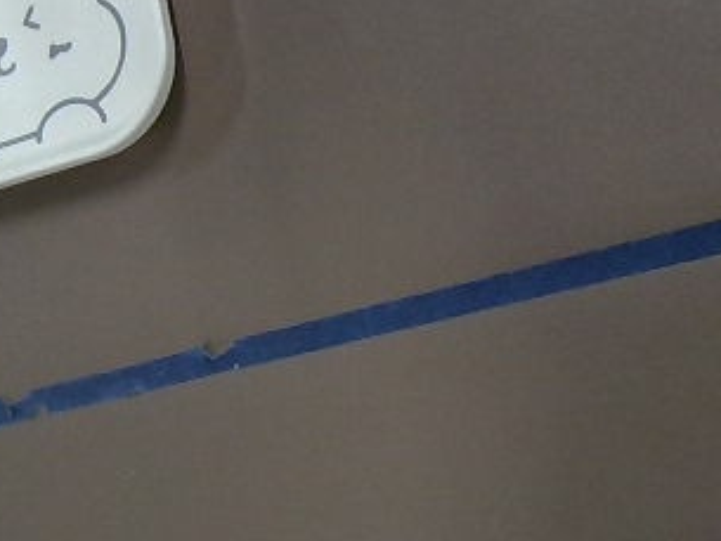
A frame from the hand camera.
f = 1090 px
From the lens, the point at x=596, y=24 is about 12.8 inches away.
The real-world distance between the point at x=596, y=24 and the point at x=164, y=249 is approximately 6.4 inches.
The point at x=57, y=126 lies at a distance from the point at x=353, y=5 of about 4.5 inches.
